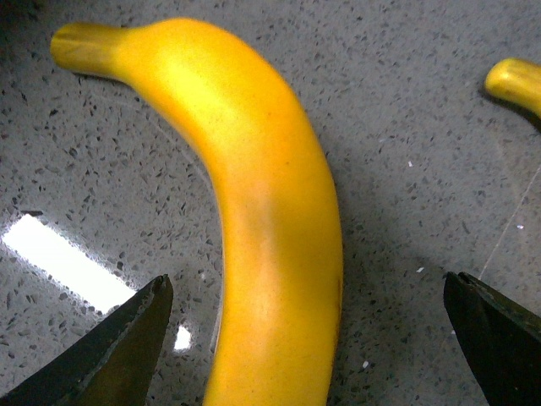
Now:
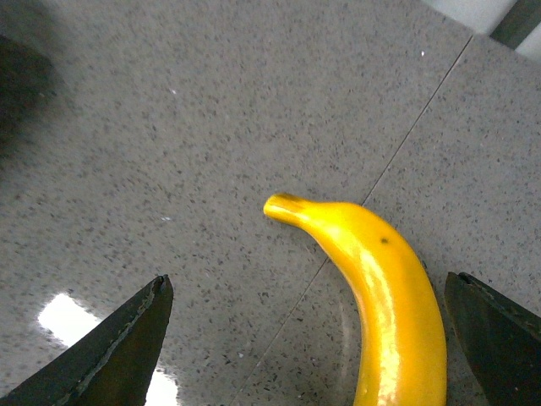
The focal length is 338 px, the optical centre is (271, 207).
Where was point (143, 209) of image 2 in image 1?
[312, 67]
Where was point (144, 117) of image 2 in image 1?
out of view
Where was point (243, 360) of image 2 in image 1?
hidden
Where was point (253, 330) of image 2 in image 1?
[471, 237]
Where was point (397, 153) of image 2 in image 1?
out of view
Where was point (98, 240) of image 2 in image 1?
hidden
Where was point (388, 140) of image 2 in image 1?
out of view
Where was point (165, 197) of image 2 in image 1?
[340, 53]
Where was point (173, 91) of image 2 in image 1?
out of view
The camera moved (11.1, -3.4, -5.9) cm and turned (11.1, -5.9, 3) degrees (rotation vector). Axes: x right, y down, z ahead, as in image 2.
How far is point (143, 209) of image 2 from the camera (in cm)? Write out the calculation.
Same point in image 1: (312, 67)
Lens distortion: small
With the camera's turn undone = (312, 67) rotated by (-11.1, 5.9, -3) degrees = (339, 135)
Disparity in x = 339 − 143 = 196 px
Pixels from centre = 339 − 271 = 68 px
Depth = (focal length × move right − pixels from centre × move ahead) ÷ disparity = (338 × 11.1 − 68 × (-5.9)) ÷ 196 = (3751.8 − (-401.2)) ÷ 196 = 4153 ÷ 196 = 21.2 cm
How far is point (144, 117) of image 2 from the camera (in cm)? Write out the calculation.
Same point in image 1: out of view, so can't triangulate
Depth ≈ 23.5 cm
